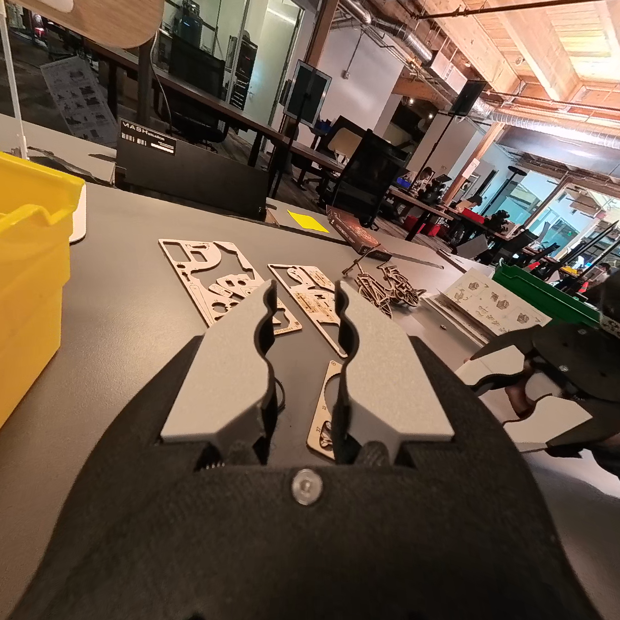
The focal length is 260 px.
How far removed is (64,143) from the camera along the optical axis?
0.383 metres

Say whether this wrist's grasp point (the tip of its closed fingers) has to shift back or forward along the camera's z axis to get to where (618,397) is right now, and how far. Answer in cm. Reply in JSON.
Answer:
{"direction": "forward", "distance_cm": 4.0}

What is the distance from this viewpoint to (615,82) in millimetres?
4240

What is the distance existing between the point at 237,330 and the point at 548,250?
20.386 feet

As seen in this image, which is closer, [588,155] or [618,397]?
[618,397]

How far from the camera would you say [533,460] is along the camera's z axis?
10.25 inches

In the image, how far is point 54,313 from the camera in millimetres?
133

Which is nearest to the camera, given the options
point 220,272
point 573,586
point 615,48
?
point 573,586

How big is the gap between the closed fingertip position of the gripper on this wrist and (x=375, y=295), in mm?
234

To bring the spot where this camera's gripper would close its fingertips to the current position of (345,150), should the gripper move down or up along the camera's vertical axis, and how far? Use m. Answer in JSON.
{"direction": "up", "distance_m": 1.573}

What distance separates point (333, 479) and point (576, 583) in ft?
0.136

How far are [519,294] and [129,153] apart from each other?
754 mm

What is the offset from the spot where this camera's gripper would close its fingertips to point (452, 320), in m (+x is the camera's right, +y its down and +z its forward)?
(0.256, 0.034, 0.316)

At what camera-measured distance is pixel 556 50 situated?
13.384 feet

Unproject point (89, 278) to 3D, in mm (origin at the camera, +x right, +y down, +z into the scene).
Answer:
(-176, -25, 208)

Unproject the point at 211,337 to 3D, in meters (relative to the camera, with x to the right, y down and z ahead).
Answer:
(-0.035, 0.010, 0.093)

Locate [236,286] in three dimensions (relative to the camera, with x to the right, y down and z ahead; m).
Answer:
(-0.078, -0.025, 0.277)

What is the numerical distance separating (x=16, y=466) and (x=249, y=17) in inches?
277.26

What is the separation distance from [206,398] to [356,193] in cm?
241.7

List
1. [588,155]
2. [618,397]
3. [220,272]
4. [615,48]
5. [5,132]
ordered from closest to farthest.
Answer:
[618,397]
[220,272]
[5,132]
[615,48]
[588,155]

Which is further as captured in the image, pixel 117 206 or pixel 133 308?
pixel 117 206

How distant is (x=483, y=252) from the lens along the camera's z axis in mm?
4292

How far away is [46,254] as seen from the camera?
0.354 feet

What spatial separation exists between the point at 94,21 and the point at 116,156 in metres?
0.268

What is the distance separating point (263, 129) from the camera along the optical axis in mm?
1949

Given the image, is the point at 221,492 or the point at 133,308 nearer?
the point at 221,492

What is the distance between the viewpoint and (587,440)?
0.187m
